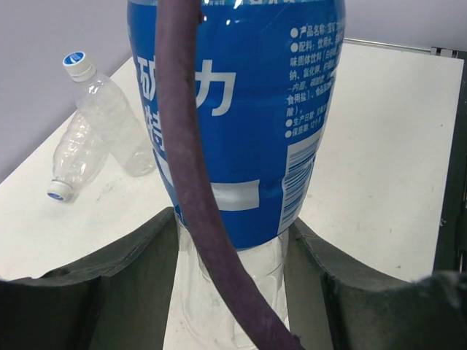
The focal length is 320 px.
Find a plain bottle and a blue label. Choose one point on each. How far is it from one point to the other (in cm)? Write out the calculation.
Plain bottle: pixel (102, 102), depth ≈ 41.9 cm
Blue label: pixel (269, 40), depth ≈ 6.6 cm
Difference across the image ≈ 20.4 cm
Depth difference = 41.9 − 6.6 = 35.3 cm
Straight-line distance = √(difference across the image² + depth difference²) = √(20.4² + 35.3²) = 40.8 cm
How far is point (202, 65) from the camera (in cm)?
6.9
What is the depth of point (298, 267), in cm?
9.5
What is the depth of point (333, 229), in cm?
43.8
